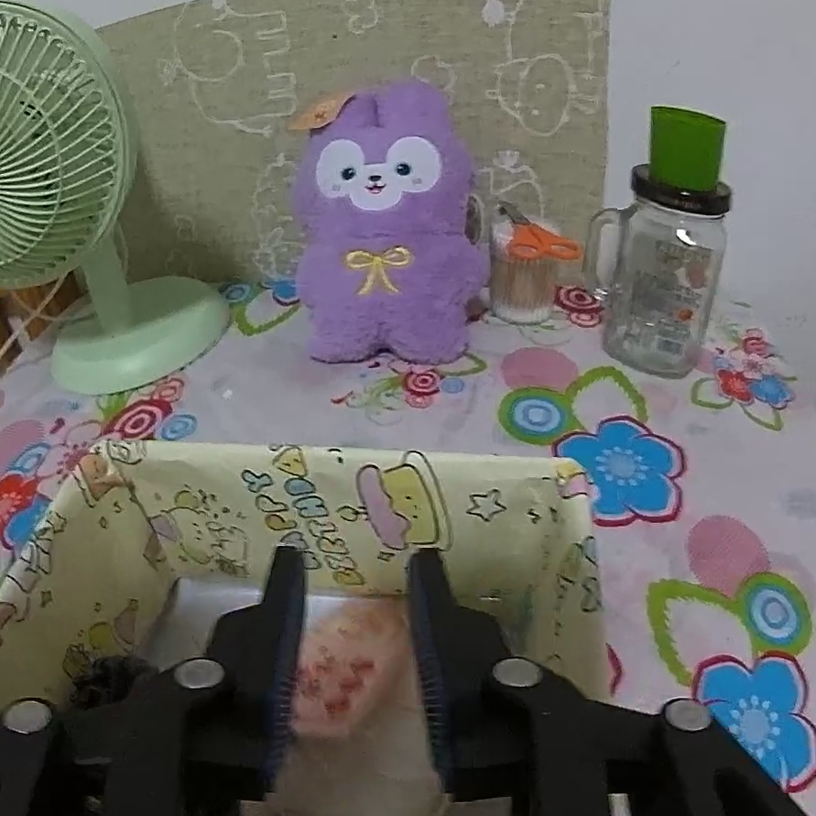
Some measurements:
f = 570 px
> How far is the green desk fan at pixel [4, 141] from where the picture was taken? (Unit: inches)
Approximately 10.1 in.
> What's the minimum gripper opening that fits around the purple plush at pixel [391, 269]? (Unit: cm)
Approximately 11.8 cm.
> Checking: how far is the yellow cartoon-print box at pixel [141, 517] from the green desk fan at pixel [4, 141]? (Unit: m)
Approximately 0.239 m.
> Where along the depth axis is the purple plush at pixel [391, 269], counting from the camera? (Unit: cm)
Approximately 37.8 cm.
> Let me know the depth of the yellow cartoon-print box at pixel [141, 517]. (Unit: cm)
Approximately 24.0 cm.
